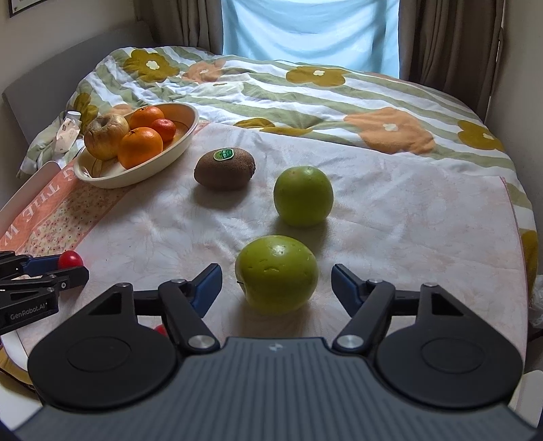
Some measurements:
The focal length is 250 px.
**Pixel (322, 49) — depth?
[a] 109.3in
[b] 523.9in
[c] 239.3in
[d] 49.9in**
d

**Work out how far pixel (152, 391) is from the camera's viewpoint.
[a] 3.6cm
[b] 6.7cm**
a

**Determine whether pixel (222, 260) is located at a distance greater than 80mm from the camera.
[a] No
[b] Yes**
b

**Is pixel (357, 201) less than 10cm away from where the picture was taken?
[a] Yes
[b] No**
b

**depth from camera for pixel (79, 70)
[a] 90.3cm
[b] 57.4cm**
a

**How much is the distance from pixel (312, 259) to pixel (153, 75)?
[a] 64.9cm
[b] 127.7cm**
b

